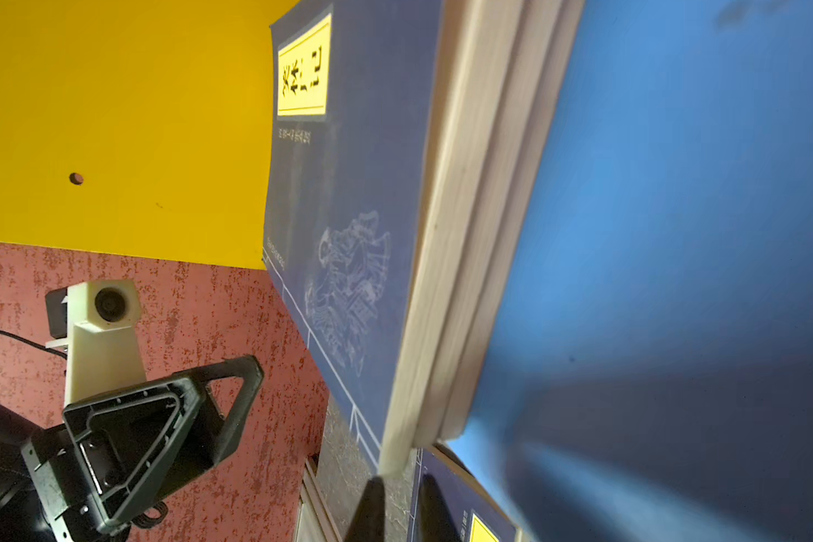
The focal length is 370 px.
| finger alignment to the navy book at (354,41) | Left by 1 cm, up by 10 cm |
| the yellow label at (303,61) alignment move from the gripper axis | Left by 4 cm, up by 10 cm |
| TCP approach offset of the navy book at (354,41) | 7 cm |
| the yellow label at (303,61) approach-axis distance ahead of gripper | 12 cm |
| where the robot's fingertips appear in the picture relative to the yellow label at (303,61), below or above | Below |
